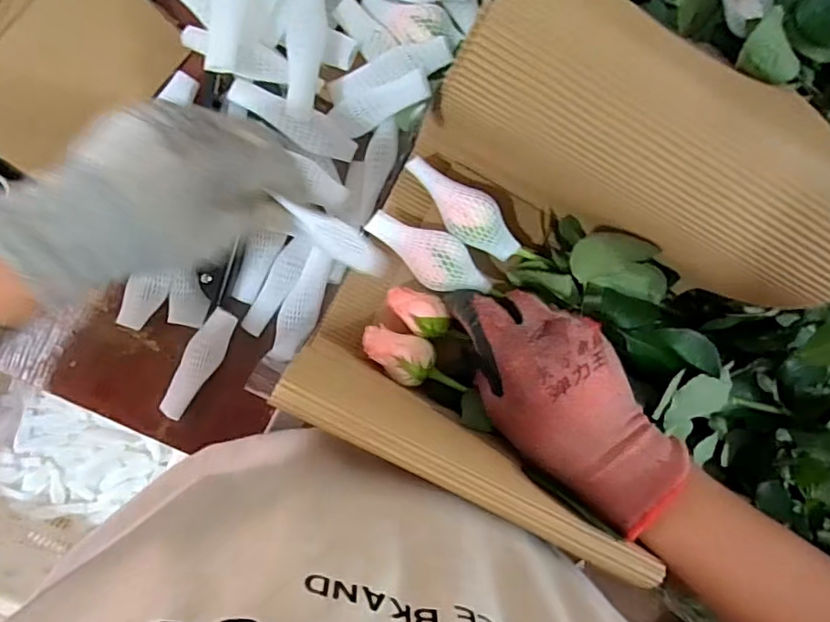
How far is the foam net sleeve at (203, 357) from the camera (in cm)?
39.6
